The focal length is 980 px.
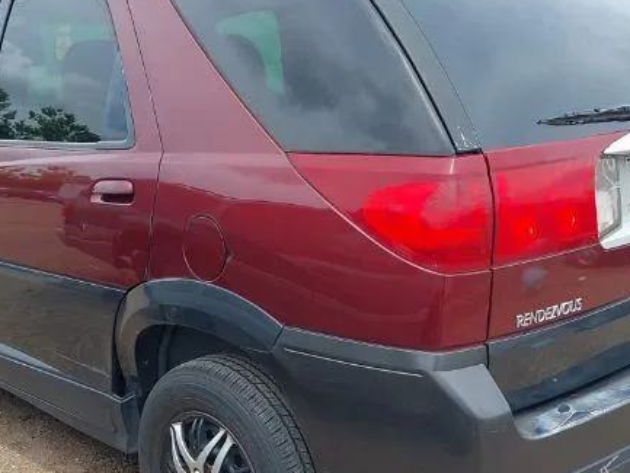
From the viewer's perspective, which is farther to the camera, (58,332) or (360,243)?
(58,332)

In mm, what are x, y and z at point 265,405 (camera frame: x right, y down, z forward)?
(-131, 449, 2568)

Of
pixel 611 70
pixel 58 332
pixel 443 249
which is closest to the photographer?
pixel 443 249

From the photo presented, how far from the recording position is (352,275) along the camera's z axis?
2.32 meters

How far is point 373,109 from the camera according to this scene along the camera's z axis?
94.0 inches

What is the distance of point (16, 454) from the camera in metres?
3.95

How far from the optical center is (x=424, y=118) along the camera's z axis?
2310 millimetres

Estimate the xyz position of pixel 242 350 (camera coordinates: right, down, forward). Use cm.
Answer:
(-20, 31, 267)

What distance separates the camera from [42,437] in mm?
4109

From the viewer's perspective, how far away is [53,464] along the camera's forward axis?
385cm

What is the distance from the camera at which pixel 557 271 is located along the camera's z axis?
2387 mm

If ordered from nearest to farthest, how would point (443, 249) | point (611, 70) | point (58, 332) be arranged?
point (443, 249), point (611, 70), point (58, 332)

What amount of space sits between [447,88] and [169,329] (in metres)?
1.14

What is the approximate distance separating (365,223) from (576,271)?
57 cm

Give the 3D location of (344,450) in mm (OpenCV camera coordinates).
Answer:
(73, 539, 2427)

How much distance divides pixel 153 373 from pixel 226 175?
2.63 ft

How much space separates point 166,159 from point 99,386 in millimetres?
875

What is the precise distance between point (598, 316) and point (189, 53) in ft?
4.45

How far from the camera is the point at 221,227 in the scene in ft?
8.55

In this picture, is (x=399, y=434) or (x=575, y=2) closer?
(x=399, y=434)

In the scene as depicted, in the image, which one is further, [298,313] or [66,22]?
[66,22]

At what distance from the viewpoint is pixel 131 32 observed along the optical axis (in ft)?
9.95

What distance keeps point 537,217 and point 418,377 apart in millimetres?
480
